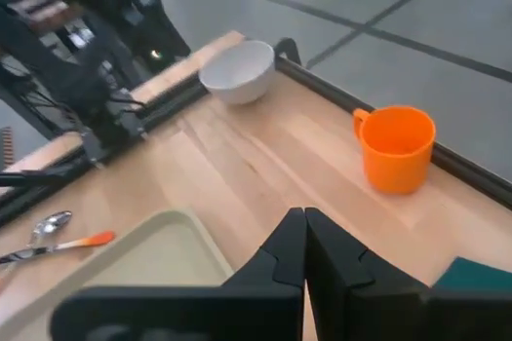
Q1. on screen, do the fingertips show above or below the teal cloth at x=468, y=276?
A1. Above

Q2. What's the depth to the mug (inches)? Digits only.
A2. 16.9

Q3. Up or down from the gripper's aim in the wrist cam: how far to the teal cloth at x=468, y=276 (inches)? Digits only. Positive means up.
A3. -6.8

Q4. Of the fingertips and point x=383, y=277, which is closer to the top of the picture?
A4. The fingertips

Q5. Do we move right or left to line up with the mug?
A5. right

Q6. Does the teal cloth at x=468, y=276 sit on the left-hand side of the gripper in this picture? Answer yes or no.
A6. No

